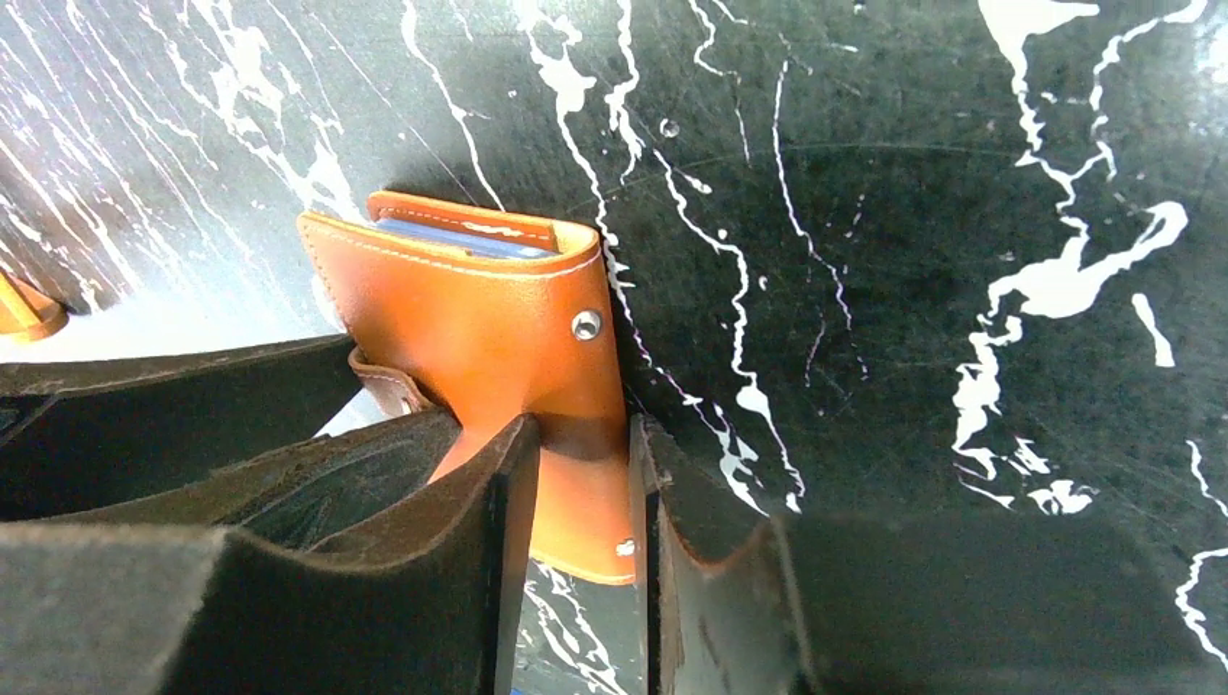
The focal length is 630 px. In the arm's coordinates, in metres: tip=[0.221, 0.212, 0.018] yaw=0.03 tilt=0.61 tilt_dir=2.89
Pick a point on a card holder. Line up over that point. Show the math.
Card holder: at (493, 326)
Going straight down, the gripper lands at: (581, 428)
Error right in the picture ≈ -0.016 m
Error up in the picture ≈ 0.028 m
Picture right, in the arm's axes = (cos(yaw), sin(yaw)) = (cos(0.03), sin(0.03)) = (1.000, 0.030)
Picture up, in the arm's axes = (-sin(yaw), cos(yaw)) = (-0.030, 1.000)
Move = error right × picture right + error up × picture up = -0.016 × (1.000, 0.030) + 0.028 × (-0.030, 1.000) = (-0.017, 0.028) m
New position = tip + move = (0.221, 0.212) + (-0.017, 0.028) = (0.204, 0.240) m
Distance to move = √((-0.017)² + 0.028²) = 0.033 m
Lined up before moving (within 0.02 m)? 0.033 ≥ 0.02, so no
